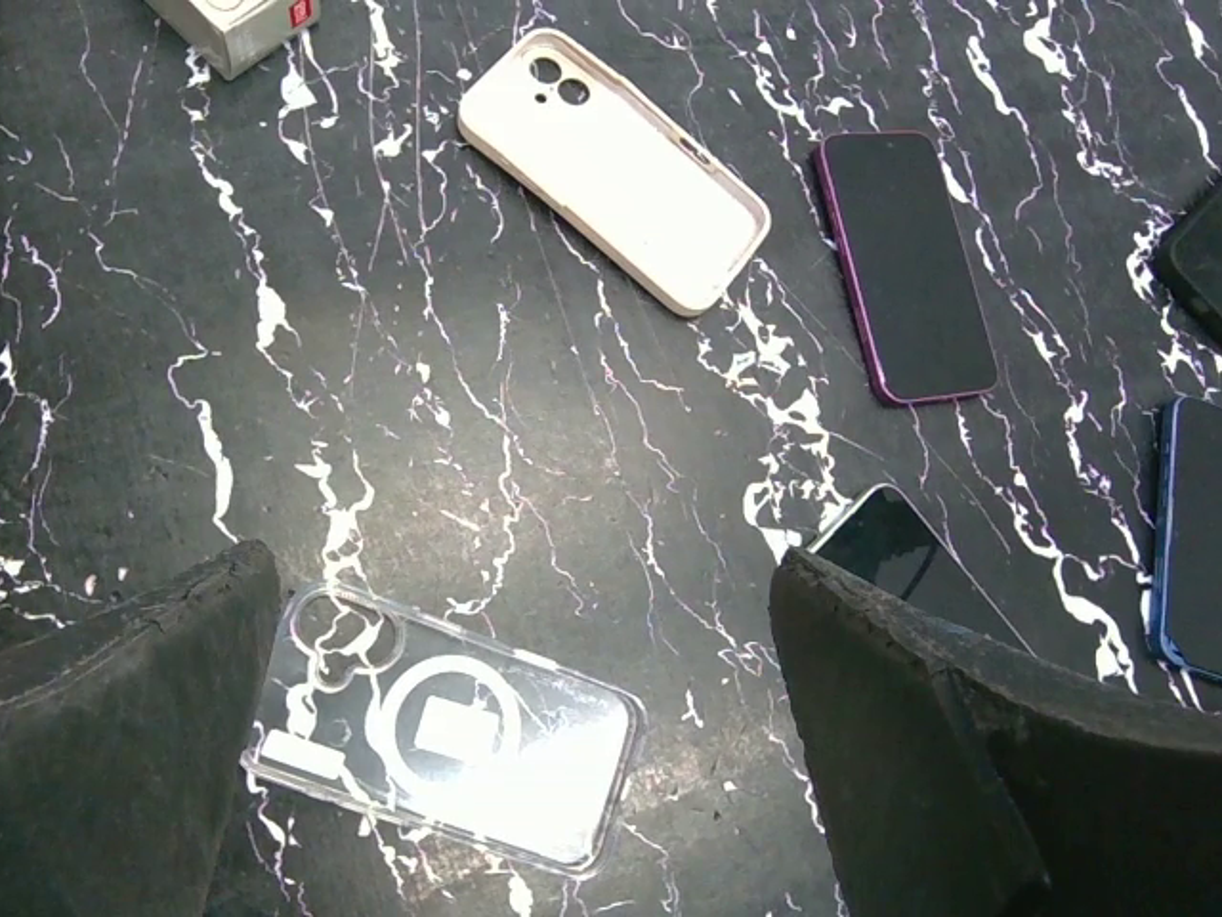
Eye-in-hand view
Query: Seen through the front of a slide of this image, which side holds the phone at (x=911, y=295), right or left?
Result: right
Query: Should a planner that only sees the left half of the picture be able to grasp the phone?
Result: no
